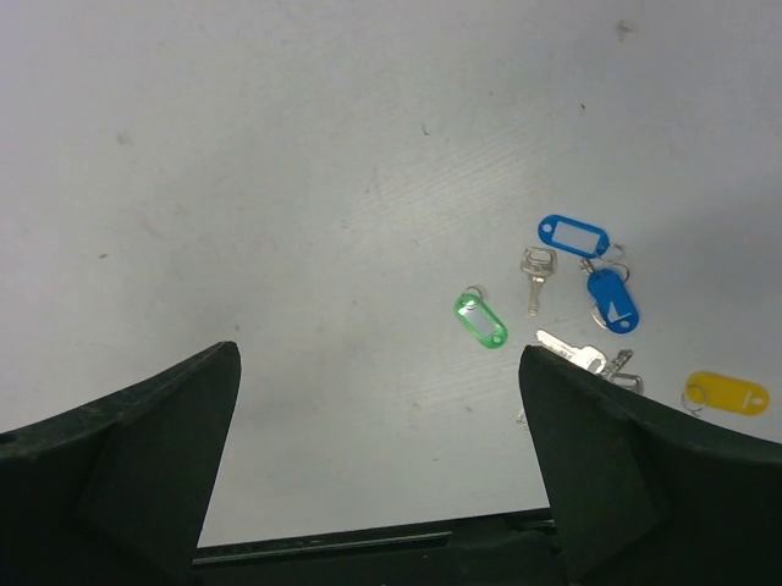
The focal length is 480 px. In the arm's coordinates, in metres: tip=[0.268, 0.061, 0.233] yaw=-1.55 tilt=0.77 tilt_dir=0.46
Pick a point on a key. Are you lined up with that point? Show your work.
Key: at (539, 263)
Spot straight below the gripper: (503, 263)
Gap right in the picture ≈ 0.027 m
Gap up in the picture ≈ 0.001 m
Picture right, in the arm's axes = (cos(yaw), sin(yaw)) = (cos(-1.55), sin(-1.55)) = (0.021, -1.000)
Picture up, in the arm's axes = (-sin(yaw), cos(yaw)) = (1.000, 0.021)
Move = gap right × picture right + gap up × picture up = 0.027 × (0.021, -1.000) + 0.001 × (1.000, 0.021) = (0.002, -0.027) m
Goal = tip + move = (0.268, 0.061) + (0.002, -0.027) = (0.270, 0.034) m
Distance to move = √(0.002² + (-0.027)²) = 0.027 m
Lined up (within 0.02 m)? 0.027 ≥ 0.02, so no
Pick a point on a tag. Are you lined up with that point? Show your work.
Tag: at (710, 390)
Spot straight below the gripper: (503, 263)
Gap right in the picture ≈ 0.144 m
Gap up in the picture ≈ -0.079 m
Picture right, in the arm's axes = (cos(yaw), sin(yaw)) = (cos(-1.55), sin(-1.55)) = (0.021, -1.000)
Picture up, in the arm's axes = (-sin(yaw), cos(yaw)) = (1.000, 0.021)
Move = gap right × picture right + gap up × picture up = 0.144 × (0.021, -1.000) + (-0.079) × (1.000, 0.021) = (-0.076, -0.146) m
Goal = tip + move = (0.268, 0.061) + (-0.076, -0.146) = (0.192, -0.085) m
Distance to move = √((-0.076)² + (-0.146)²) = 0.165 m
Lined up (within 0.02 m)? 0.165 ≥ 0.02, so no
